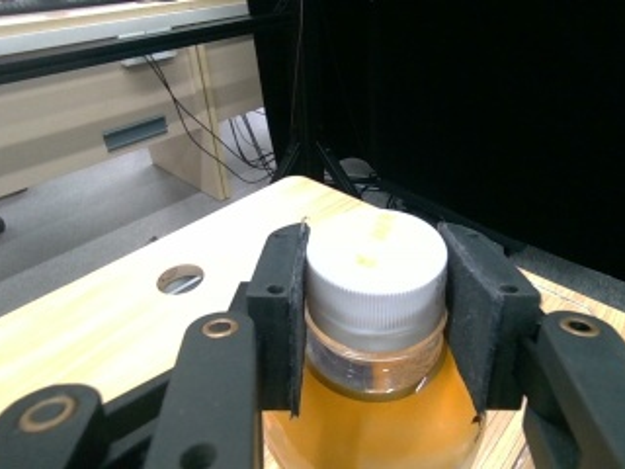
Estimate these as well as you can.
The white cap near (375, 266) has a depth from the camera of 8.1 cm.
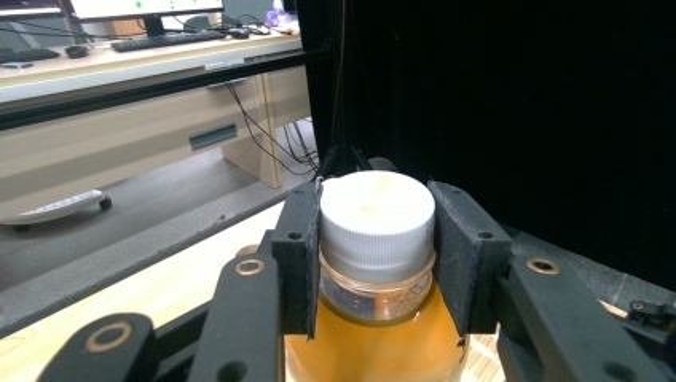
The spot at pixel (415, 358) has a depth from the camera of 7.8 cm.
